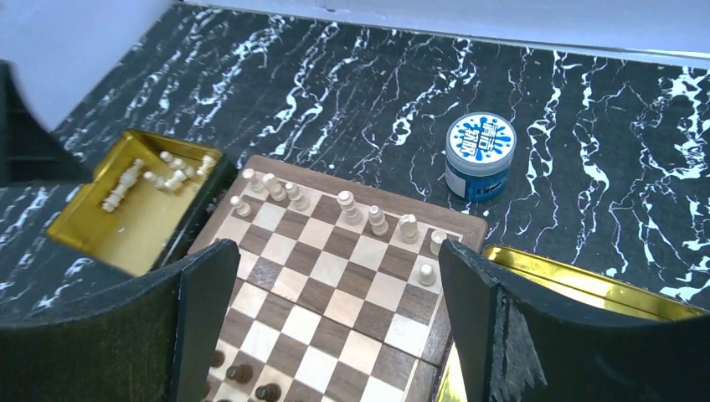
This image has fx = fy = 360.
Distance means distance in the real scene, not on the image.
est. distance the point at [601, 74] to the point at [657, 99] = 6.5 cm
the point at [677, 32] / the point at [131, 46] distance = 84.1 cm
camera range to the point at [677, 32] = 41.2 cm
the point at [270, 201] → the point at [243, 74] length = 27.1 cm
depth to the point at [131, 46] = 67.8 cm
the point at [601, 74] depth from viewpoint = 43.4 cm
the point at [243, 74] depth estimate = 57.1 cm
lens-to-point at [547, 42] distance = 47.8 cm
